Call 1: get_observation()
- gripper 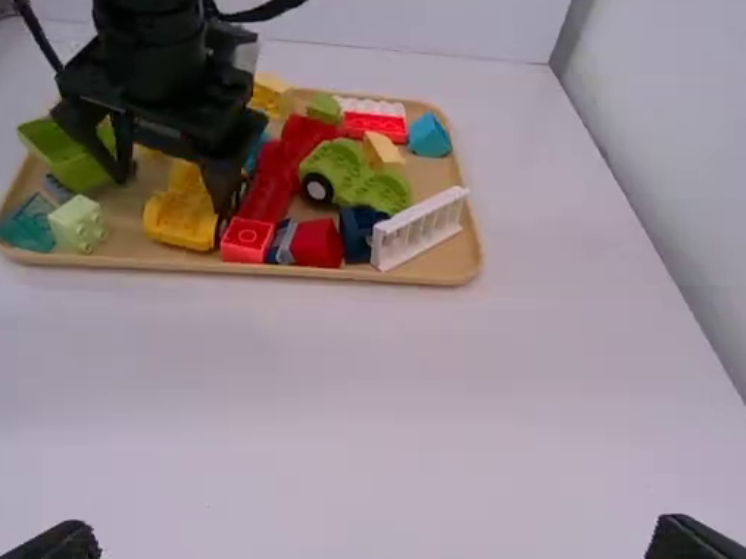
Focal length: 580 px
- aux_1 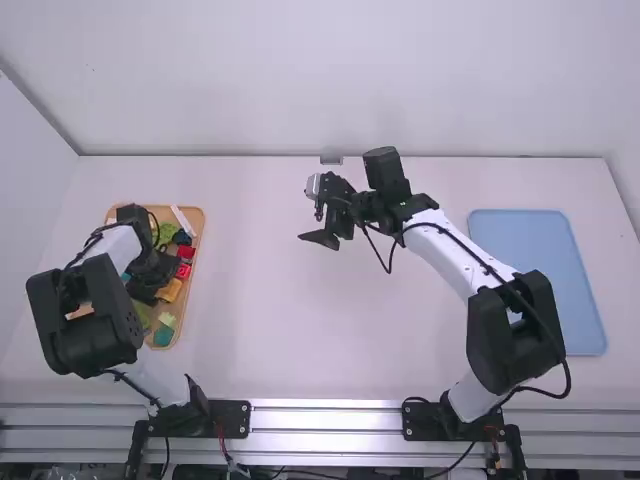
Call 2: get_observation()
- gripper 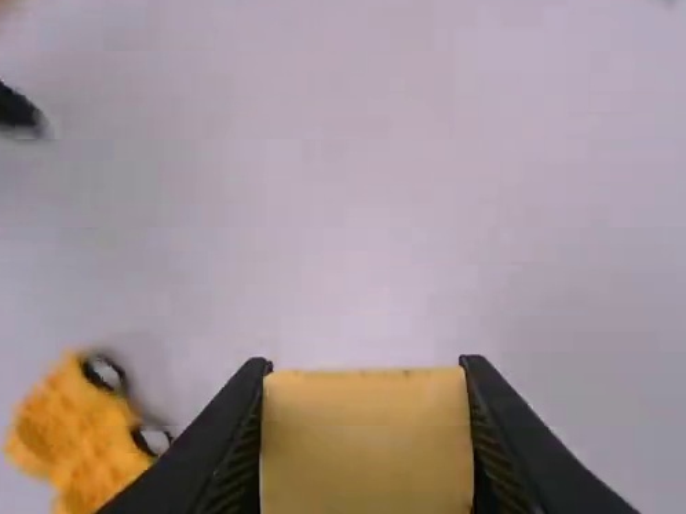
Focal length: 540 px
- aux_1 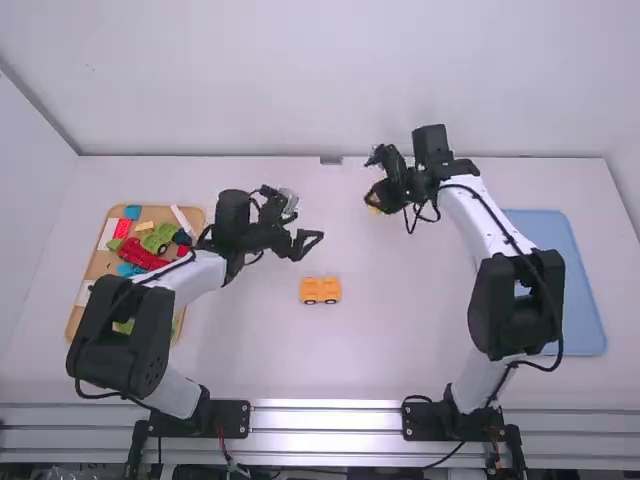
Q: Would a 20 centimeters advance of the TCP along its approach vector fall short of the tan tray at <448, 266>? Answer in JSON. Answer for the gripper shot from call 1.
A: {"result": true}
